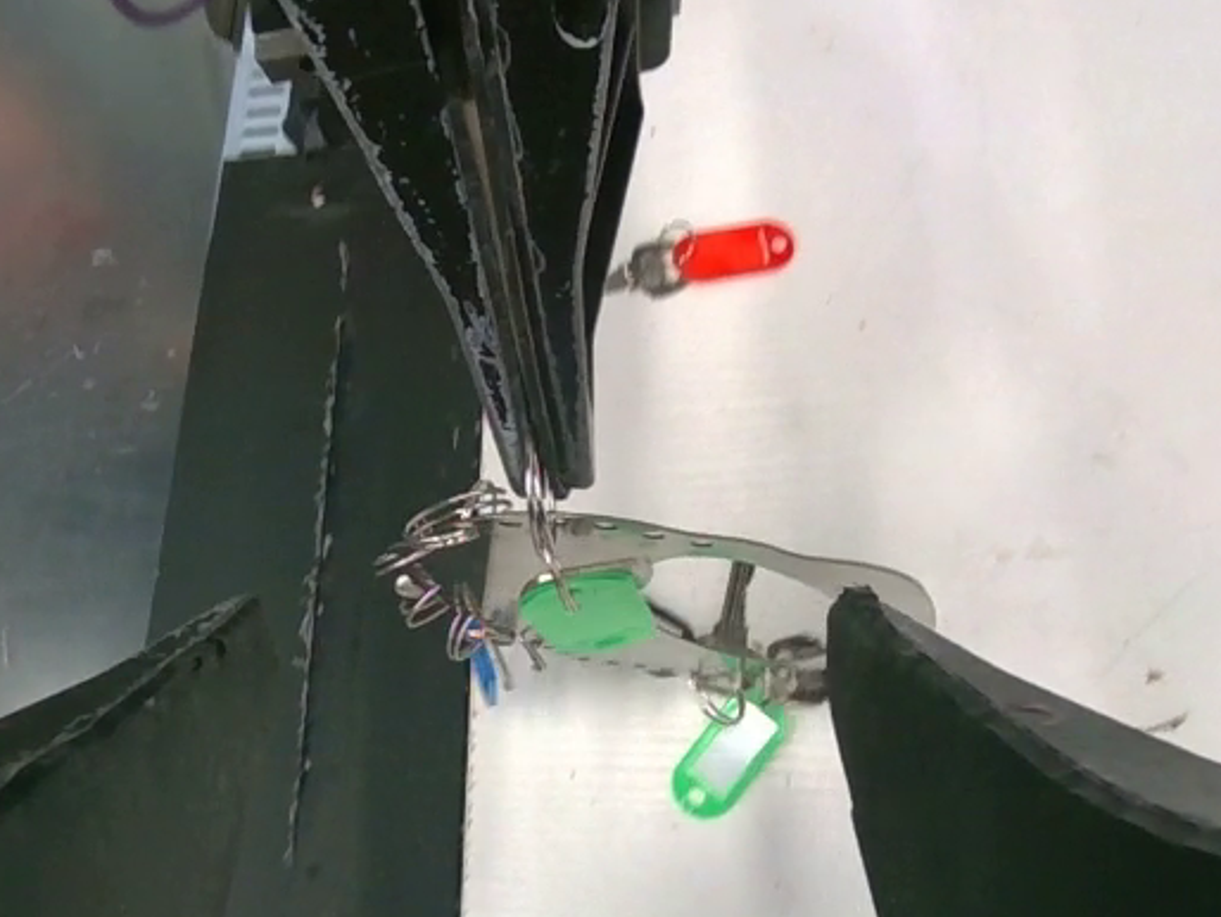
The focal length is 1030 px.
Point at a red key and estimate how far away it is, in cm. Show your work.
Pixel: (735, 250)
Edges: (674, 261), (793, 241)
Size in pixels = √((793 - 674)² + (261 - 241)²) = 121 px
Real size ≈ 4.9 cm
Distance = focal length · real size / size in pixels = 1030 · 4.9 / 121 = 41.7 cm
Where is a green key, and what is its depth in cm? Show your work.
Pixel: (609, 623)
Edges: (529, 628), (645, 599)
Size in pixels = √((645 - 529)² + (628 - 599)²) = 120 px
Real size ≈ 2.2 cm
Distance = focal length · real size / size in pixels = 1030 · 2.2 / 120 = 18.9 cm
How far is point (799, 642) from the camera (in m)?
0.356
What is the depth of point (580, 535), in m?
0.184
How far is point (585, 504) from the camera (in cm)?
38.4
